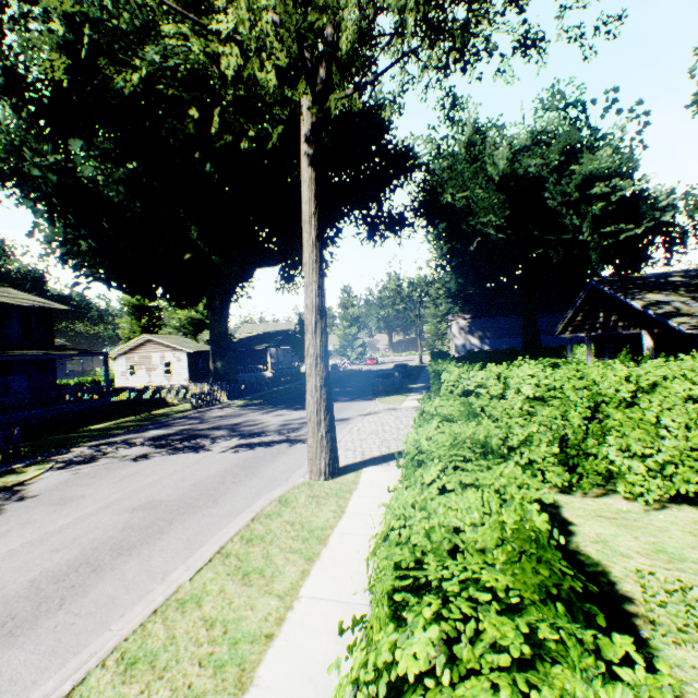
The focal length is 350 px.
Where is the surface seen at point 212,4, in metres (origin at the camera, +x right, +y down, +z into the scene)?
(-3.93, -9.88, 10.02)

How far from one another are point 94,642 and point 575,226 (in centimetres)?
4096

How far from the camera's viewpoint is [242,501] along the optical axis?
8750 mm

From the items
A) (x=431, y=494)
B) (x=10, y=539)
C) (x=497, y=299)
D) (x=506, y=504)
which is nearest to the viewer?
(x=506, y=504)

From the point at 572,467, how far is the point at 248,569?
8660mm

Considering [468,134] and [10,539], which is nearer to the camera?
[10,539]

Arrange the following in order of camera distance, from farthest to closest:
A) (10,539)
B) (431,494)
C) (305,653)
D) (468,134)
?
(468,134) > (10,539) > (305,653) > (431,494)

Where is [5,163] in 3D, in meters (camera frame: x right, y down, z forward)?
(-17.29, -9.37, 17.59)

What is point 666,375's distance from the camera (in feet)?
23.1

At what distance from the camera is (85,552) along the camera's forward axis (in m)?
6.86

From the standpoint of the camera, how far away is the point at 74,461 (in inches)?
523

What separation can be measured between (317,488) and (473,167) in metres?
32.0

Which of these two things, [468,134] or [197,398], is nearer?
[197,398]

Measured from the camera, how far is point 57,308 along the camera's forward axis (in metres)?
25.8

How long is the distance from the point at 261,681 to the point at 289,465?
7.49 meters

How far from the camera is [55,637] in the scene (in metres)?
4.77

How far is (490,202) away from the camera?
30.5 m

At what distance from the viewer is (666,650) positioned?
3969 mm

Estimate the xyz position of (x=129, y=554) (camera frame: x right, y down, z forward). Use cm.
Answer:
(-421, 394, 669)

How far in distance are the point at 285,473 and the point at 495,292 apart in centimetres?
4183

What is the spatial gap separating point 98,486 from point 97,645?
720 centimetres

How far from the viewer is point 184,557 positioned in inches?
255
